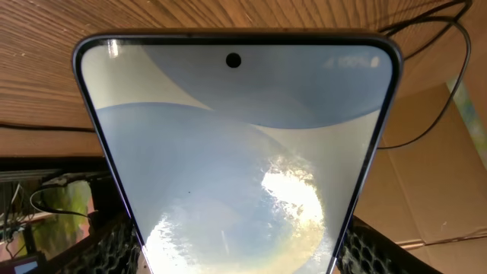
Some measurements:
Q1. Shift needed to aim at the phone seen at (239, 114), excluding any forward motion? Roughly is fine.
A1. 0 mm left / 48 mm up

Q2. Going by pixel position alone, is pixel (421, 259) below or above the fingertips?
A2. below

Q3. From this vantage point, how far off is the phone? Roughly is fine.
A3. 67 mm

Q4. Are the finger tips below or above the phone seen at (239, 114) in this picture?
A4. below

